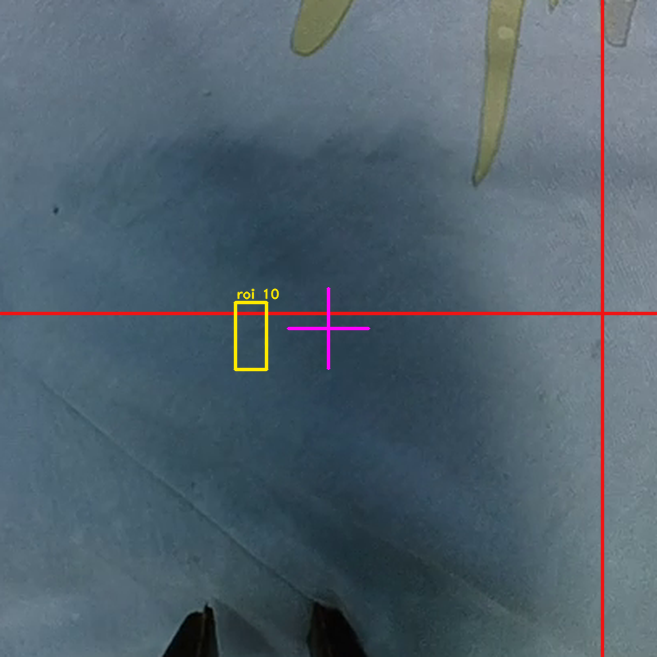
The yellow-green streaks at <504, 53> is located 0.10 meters from the end effector's fingertips.
